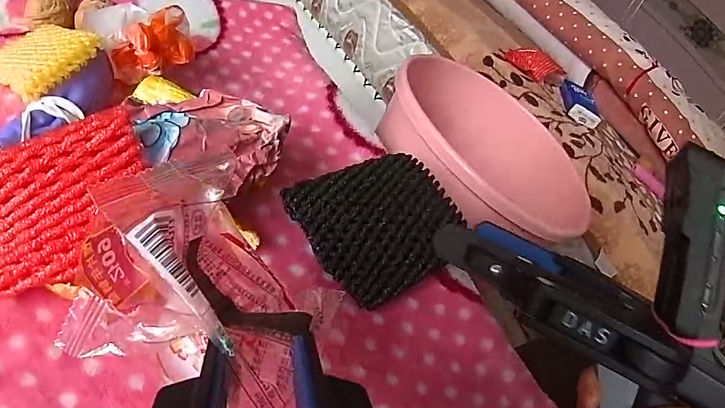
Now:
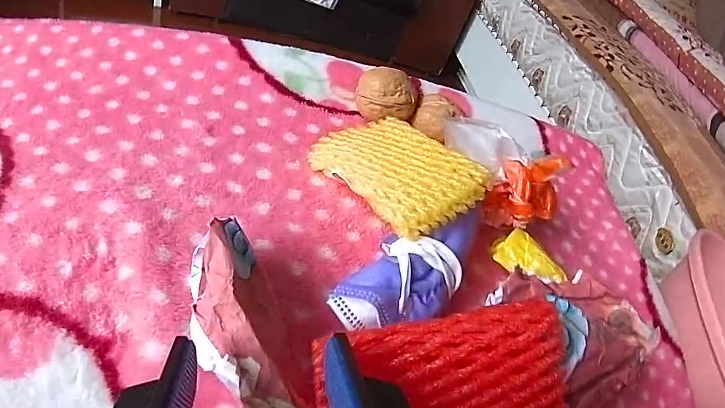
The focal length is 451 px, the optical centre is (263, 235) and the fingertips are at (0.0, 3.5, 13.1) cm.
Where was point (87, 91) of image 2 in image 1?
out of view
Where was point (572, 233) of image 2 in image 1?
[241, 77]
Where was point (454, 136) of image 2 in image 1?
[90, 21]
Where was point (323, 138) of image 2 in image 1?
out of view
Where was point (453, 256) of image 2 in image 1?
[72, 105]
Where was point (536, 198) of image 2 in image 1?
[163, 46]
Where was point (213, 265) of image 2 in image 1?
out of view
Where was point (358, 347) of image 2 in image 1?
out of view
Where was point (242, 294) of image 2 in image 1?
out of view
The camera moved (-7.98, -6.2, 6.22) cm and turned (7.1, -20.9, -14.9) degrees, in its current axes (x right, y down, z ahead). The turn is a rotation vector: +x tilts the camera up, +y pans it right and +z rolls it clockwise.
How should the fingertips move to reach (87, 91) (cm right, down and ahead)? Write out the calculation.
Same point in image 1: out of view, so can't triangulate
Estimated depth ≈ 23.1 cm
Right of the camera ≈ -9.9 cm
Down from the camera ≈ -8.1 cm
Offset = (right, down, depth) − fingertips = (-9.9, -8.1, 23.1) − (0.0, 3.5, 13.1) = (-9.9, -11.6, 10.0) cm
Is that point where the fingertips would close? no
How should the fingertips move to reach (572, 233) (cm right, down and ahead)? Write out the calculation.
Same point in image 1: (241, 77)
Lens distortion: too large to triangulate
Estimated depth ≈ 24.9 cm
Right of the camera ≈ 20.5 cm
Down from the camera ≈ -0.1 cm
Offset = (right, down, depth) − fingertips = (20.5, -0.1, 24.9) − (0.0, 3.5, 13.1) = (20.5, -3.6, 11.8) cm
Is that point where the fingertips would close? no
